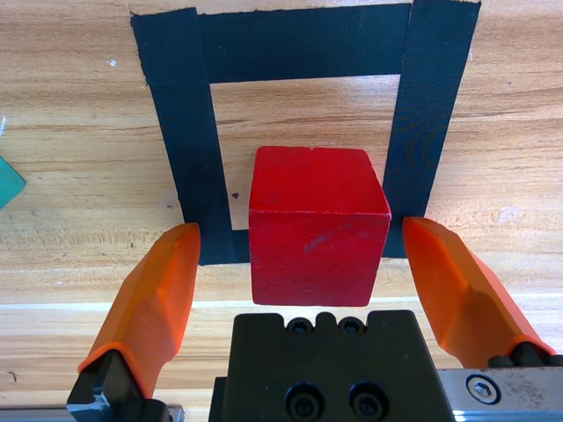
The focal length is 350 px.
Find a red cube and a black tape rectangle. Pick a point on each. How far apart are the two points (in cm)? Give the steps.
Red cube: pixel (315, 225), depth ≈ 9.5 cm
Black tape rectangle: pixel (304, 43), depth ≈ 10.6 cm
Difference in the image plane ≈ 5.6 cm
Depth difference = 10.6 − 9.5 = 1.1 cm
Straight-line distance = √(difference in the image plane² + depth difference²) = √(5.6² + 1.1²) = 5.7 cm
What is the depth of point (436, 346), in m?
0.20
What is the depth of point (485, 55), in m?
0.11
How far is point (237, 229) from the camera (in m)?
0.15
